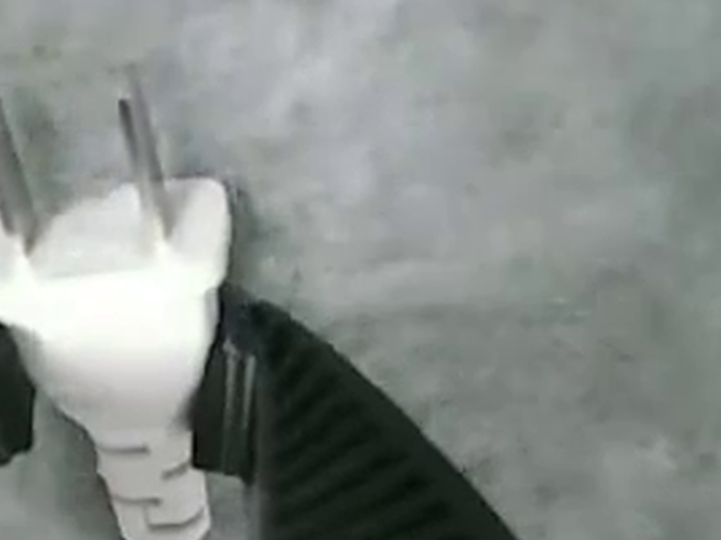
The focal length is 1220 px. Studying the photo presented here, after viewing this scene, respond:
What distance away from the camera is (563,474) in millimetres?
160

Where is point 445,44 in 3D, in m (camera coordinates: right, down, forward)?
(0.009, -0.023, 0.126)

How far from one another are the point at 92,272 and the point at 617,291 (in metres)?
0.063

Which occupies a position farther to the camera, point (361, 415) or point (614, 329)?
point (614, 329)

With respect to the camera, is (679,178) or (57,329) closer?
(57,329)

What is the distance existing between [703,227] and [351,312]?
4.0cm

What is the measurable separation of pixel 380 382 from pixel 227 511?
0.080 feet

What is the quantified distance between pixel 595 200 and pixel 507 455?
35 millimetres

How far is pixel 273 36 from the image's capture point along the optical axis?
4.76 inches

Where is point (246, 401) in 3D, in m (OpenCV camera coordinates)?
(-0.011, 0.012, 0.117)

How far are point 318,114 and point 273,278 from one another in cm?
2.0

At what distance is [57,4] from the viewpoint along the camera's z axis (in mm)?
114

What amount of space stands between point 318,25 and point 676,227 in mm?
49

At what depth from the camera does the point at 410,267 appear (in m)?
0.139

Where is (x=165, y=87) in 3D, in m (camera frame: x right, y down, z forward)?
(-0.019, -0.018, 0.121)

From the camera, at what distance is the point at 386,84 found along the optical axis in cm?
12.7

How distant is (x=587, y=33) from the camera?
5.08 inches

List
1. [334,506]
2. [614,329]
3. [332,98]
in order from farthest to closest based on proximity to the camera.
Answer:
[614,329], [332,98], [334,506]

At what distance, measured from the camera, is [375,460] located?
0.349ft

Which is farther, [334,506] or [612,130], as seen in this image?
[612,130]

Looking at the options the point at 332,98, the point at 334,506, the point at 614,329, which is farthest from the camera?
the point at 614,329

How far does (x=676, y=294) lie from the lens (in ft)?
0.490

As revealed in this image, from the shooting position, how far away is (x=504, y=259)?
0.141 meters
